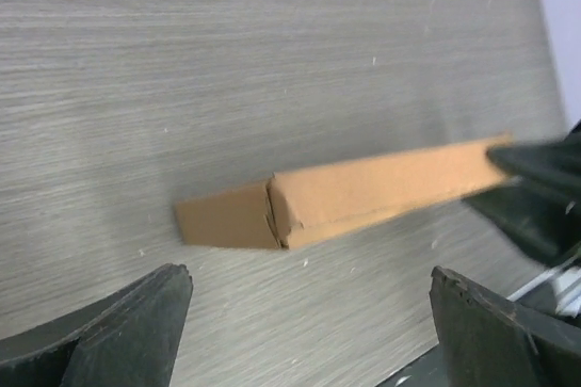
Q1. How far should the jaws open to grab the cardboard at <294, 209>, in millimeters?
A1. 32 mm

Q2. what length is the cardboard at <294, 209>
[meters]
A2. 0.214 m

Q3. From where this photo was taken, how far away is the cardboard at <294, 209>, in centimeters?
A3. 17.7 cm

